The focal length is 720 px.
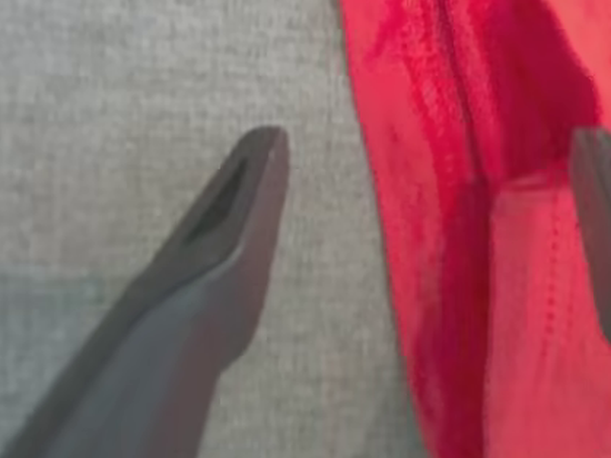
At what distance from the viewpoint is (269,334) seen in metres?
0.13

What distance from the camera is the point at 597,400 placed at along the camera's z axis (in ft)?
0.48

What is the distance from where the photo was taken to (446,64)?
130mm

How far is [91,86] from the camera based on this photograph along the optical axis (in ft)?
0.39

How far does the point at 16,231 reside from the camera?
120mm

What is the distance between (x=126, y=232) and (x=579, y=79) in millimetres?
83

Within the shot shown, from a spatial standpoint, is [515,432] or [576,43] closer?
[576,43]

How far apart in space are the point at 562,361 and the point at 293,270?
0.06m

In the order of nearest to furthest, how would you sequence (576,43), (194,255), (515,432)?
(194,255), (576,43), (515,432)

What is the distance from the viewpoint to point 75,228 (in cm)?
12.2

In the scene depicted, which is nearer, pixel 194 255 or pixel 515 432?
pixel 194 255

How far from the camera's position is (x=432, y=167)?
5.22 inches

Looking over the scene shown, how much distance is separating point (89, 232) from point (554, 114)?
0.08 m

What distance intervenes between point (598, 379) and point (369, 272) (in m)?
0.05

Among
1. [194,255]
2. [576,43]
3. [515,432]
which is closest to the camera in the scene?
[194,255]

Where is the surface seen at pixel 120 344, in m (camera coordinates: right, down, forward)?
(-0.018, 0.011, 0.074)

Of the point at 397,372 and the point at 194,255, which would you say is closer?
the point at 194,255

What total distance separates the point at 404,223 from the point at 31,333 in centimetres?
6.4

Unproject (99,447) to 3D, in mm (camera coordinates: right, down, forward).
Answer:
(-18, 19, 68)

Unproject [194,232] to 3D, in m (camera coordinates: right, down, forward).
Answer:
(-0.013, 0.000, 0.087)

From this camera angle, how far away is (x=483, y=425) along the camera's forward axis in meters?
0.14

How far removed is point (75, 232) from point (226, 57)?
0.04 m

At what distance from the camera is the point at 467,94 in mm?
130
